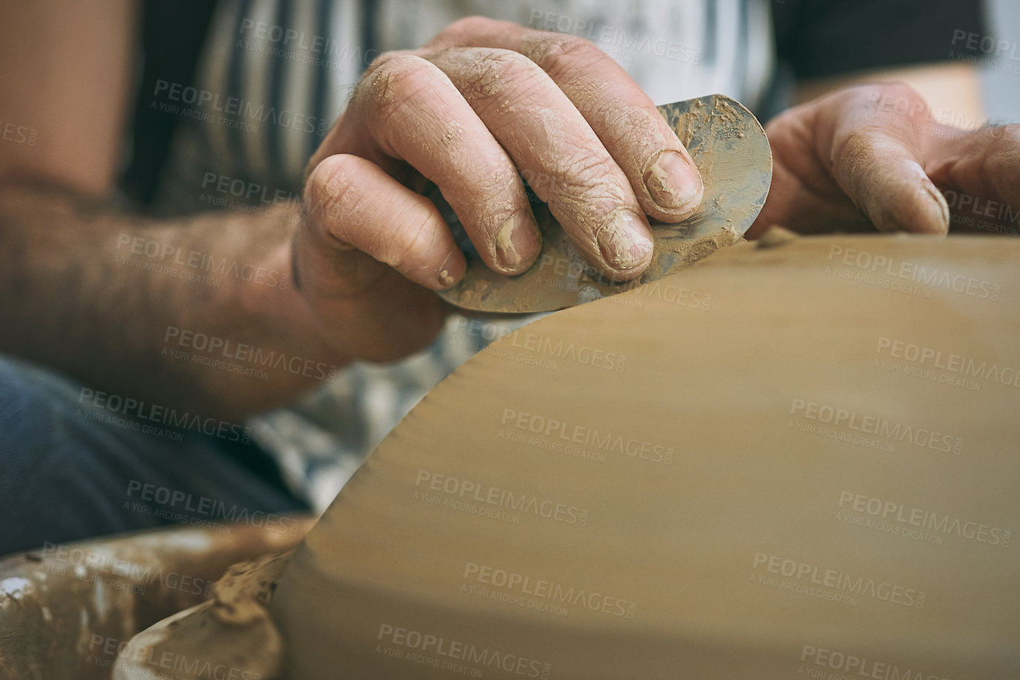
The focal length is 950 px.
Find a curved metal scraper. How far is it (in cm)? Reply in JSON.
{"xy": [675, 243], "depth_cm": 25.0}
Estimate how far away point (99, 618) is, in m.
0.331
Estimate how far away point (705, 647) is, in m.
0.217
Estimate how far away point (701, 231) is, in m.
0.249
